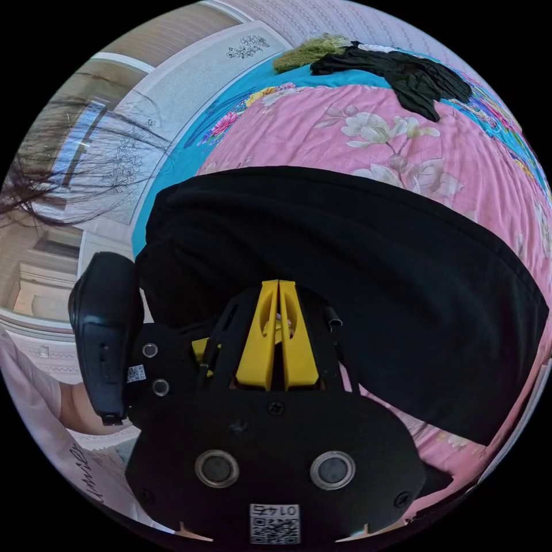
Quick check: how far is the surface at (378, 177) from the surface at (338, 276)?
0.181 meters
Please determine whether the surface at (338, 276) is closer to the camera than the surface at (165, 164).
Yes
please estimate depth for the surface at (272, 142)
0.310 meters
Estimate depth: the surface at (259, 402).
0.047 meters
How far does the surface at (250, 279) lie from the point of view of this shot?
0.259 meters
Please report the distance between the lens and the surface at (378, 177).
0.197 meters
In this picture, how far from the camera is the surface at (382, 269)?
0.176 meters
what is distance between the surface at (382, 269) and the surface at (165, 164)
1.299 meters
